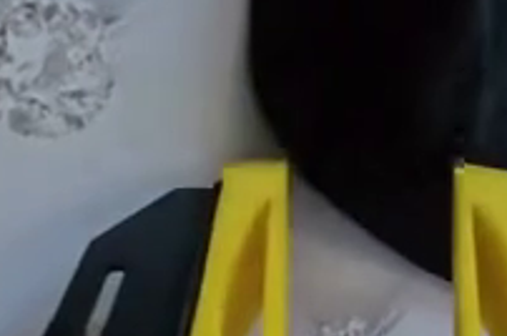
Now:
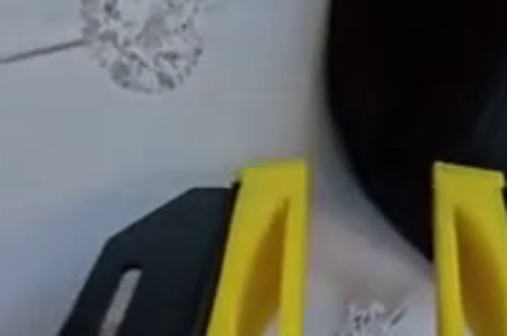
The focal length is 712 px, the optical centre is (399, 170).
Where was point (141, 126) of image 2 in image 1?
[54, 170]
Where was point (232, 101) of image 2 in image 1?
[153, 129]
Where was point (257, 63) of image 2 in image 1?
[185, 83]
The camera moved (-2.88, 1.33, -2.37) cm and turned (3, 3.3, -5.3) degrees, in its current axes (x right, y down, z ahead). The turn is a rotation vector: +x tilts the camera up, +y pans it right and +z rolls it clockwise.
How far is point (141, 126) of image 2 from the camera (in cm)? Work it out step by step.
In image 1: (54, 170)
Lens distortion: too large to triangulate
Depth by eye ≈ 19.7 cm
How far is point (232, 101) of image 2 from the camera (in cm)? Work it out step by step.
In image 1: (153, 129)
Lens distortion: too large to triangulate
Depth by eye ≈ 22.6 cm
